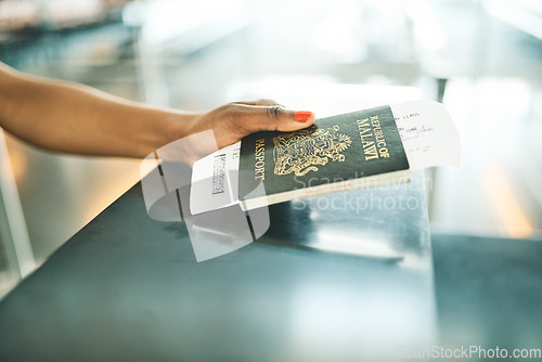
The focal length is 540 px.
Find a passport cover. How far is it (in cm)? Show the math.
Position in the image: (323, 158)
Opposite edges: (239, 180), (401, 141)
Size in the image = sqrt((401 - 239)^2 + (180 - 141)^2) = 167 px
True size: about 12.0 cm
Distance = focal length * true size / size in the image = 540 * 12.0 / 167 = 38.8 cm
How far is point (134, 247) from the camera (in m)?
0.360
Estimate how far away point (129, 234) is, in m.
0.374
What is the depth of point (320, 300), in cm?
31.0
